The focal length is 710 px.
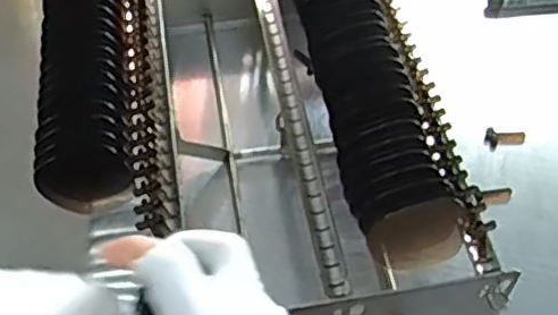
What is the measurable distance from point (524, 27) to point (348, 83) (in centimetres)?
26.3

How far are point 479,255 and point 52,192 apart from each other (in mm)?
246

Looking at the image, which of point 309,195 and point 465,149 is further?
point 465,149

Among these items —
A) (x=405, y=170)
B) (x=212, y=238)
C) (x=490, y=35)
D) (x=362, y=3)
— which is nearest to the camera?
(x=212, y=238)

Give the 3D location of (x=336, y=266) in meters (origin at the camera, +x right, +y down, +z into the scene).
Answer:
(0.032, 0.061, 0.397)

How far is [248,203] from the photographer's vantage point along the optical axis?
0.529 metres

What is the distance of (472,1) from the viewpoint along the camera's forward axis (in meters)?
0.640

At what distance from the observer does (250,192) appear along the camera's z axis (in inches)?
20.85

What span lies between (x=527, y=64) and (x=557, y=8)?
0.071 meters

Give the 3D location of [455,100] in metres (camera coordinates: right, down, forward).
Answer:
(0.135, -0.044, 0.545)

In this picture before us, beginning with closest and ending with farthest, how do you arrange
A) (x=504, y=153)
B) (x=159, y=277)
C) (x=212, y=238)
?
(x=159, y=277)
(x=212, y=238)
(x=504, y=153)

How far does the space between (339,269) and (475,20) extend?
0.322 meters

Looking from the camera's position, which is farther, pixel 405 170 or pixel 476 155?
pixel 476 155

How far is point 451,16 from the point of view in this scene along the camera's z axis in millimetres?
617

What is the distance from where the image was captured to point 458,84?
21.90 inches

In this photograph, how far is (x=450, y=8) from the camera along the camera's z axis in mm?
626

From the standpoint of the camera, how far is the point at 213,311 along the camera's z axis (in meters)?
0.274

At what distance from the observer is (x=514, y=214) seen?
1.613 ft

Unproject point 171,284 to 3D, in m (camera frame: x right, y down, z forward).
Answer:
(-0.042, 0.050, 0.276)

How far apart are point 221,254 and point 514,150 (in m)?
0.300

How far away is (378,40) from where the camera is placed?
45.2 cm

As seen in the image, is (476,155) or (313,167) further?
(476,155)

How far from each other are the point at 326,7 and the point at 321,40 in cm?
3.0
